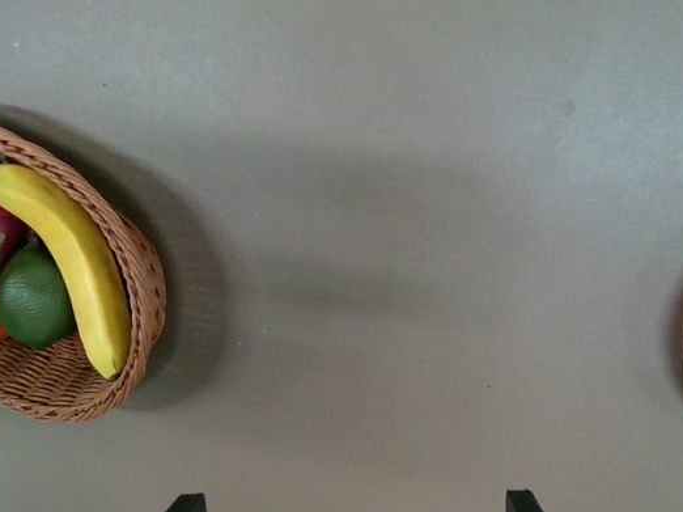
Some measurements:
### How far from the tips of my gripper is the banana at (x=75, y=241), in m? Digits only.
0.374

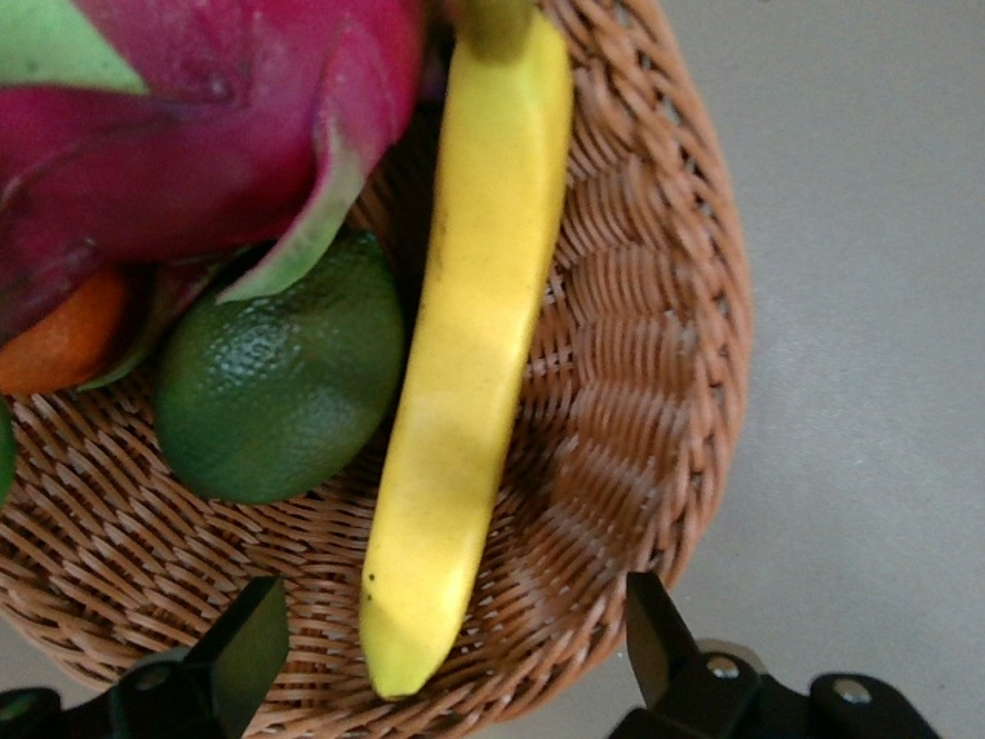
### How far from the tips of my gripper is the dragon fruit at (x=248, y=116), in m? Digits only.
0.126

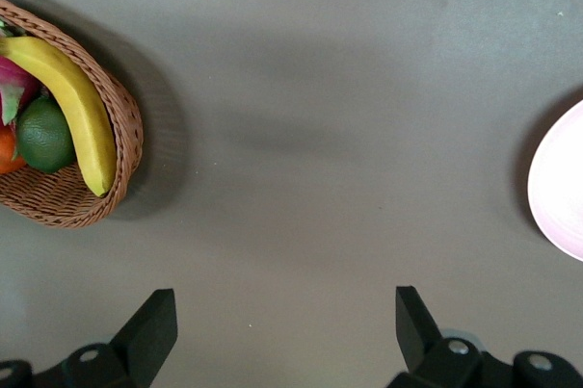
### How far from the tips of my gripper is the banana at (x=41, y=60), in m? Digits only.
0.391

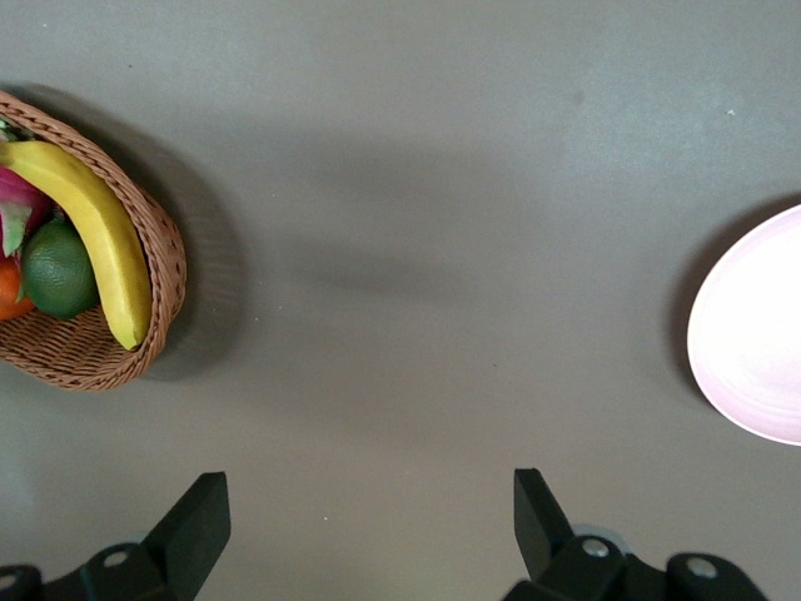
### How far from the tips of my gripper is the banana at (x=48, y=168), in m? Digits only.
0.391

